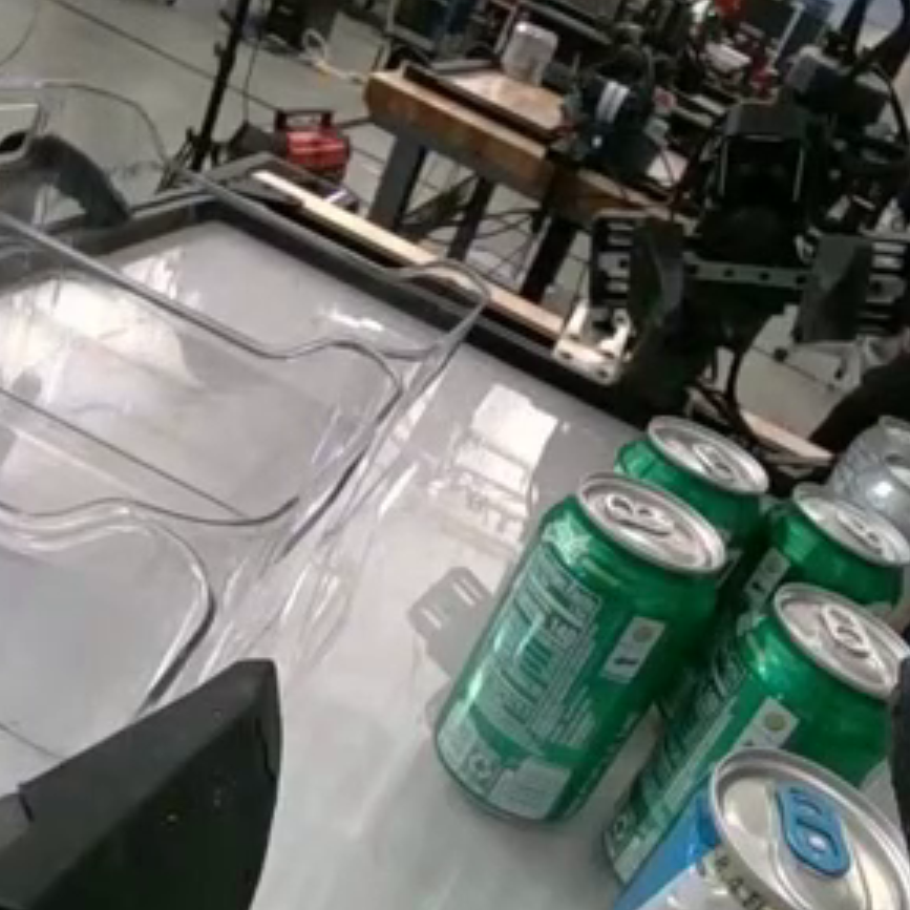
What is the real-world size of the green can @ (662,628) at its longest in mm? Use a full sentence. The physical length of the green can @ (662,628) comes to roughly 127 millimeters.
Before I do anything, I need to know how wide the green can @ (662,628) is. (Unit: mm) Use a full sentence. Measured across, the green can @ (662,628) comes to 61 millimeters.
Find the depth of the green can @ (662,628). (Unit: mm) Use a full sentence. The green can @ (662,628) is at a depth of 326 millimeters.
depth of the blue can @ (773,889)
(Unit: mm) Use a full sentence. The range from the camera to the blue can @ (773,889) is 204 millimeters.
Give the 3D distance separating the blue can @ (773,889) and the green can @ (662,628). (Unit: mm) Use a full sentence. As the crow flies, the blue can @ (773,889) to the green can @ (662,628) is 129 millimeters.
